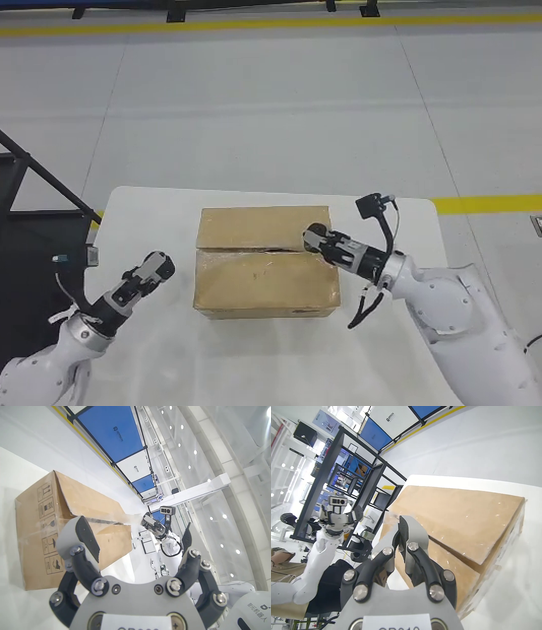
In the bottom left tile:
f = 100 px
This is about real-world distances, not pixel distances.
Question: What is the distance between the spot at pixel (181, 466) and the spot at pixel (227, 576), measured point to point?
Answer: 22.5 feet.

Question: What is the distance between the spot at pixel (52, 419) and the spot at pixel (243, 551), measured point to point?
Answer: 23.3 feet.

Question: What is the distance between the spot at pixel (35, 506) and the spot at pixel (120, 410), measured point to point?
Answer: 8.0 feet.

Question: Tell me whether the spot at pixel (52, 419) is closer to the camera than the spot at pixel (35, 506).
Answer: No.

